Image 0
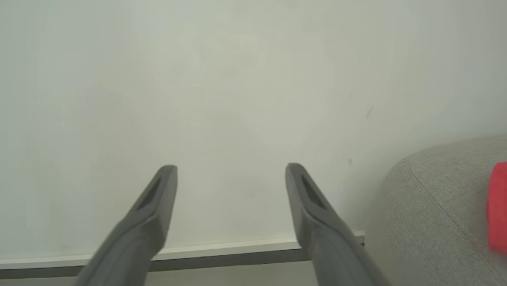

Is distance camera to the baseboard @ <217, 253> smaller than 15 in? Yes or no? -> no
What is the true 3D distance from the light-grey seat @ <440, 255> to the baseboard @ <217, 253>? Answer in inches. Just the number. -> 17
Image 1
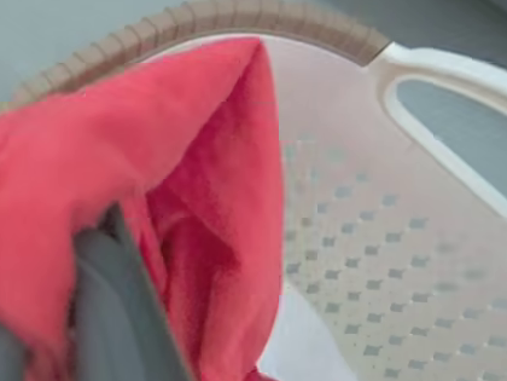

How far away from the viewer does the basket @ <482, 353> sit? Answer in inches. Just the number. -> 9
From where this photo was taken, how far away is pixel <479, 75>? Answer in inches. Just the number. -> 7
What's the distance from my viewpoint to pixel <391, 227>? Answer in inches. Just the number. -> 9
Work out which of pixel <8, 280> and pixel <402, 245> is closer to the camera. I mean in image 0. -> pixel <402, 245>
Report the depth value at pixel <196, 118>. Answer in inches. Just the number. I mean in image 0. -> 18
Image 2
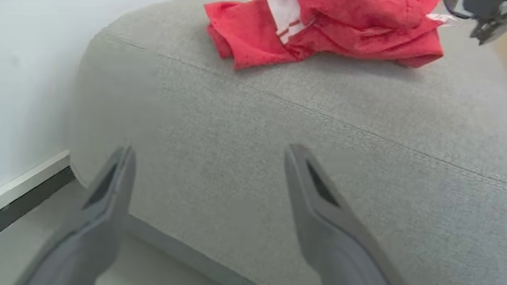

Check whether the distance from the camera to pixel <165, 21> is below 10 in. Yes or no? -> no
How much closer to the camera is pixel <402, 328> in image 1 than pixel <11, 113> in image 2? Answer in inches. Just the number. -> 9
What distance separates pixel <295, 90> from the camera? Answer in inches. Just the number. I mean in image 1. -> 7
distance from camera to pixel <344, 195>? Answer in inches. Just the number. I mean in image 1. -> 9
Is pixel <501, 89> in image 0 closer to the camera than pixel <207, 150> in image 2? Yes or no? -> no
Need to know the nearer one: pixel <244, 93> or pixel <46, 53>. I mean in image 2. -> pixel <244, 93>
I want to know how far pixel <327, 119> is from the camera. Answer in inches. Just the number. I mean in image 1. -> 8
